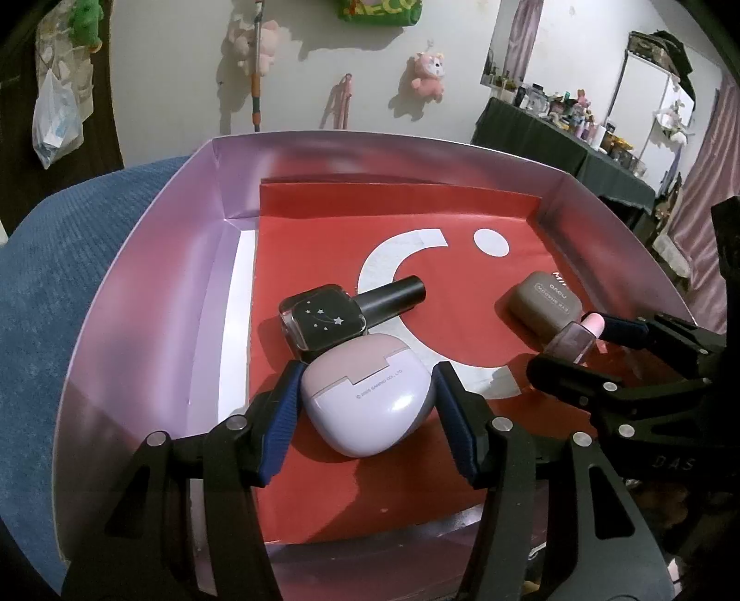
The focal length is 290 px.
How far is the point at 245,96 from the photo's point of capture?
0.89m

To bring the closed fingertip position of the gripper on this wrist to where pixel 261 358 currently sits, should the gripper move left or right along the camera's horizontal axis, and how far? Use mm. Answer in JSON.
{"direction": "left", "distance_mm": 51}

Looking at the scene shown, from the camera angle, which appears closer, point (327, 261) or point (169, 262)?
point (169, 262)

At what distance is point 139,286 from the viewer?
0.277 feet

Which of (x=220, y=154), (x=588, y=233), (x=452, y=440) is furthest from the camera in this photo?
(x=588, y=233)

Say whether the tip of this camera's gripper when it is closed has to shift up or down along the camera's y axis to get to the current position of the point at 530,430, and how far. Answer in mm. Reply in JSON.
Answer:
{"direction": "down", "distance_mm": 35}

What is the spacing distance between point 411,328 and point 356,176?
0.12 metres

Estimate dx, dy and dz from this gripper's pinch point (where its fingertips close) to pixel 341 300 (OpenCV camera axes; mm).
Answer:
(-12, -32, 3)

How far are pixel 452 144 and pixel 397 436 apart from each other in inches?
7.64

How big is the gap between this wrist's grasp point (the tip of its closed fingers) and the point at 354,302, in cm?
3.3

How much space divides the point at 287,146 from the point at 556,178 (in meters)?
0.24

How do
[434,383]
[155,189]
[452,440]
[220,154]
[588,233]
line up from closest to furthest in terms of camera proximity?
[452,440], [434,383], [220,154], [588,233], [155,189]

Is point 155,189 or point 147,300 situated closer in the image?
point 147,300

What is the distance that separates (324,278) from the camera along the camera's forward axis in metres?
0.17

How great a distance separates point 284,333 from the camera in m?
0.13

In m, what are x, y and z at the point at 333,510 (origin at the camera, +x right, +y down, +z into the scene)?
(-0.013, 0.083, 0.087)

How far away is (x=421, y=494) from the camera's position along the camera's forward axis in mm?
94

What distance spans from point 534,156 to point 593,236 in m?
1.12

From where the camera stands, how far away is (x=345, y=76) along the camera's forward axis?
93.2 centimetres

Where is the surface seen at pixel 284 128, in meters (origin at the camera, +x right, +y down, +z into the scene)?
(-0.365, -0.732, 1.058)

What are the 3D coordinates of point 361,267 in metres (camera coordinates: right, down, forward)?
(-0.004, -0.017, 0.178)

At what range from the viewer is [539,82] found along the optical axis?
1.07 m

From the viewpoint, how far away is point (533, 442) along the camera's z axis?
0.205 ft

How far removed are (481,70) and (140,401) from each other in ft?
5.38

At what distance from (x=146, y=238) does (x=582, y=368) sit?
0.636 feet

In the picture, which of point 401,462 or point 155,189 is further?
point 155,189

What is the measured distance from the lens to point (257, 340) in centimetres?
13.5
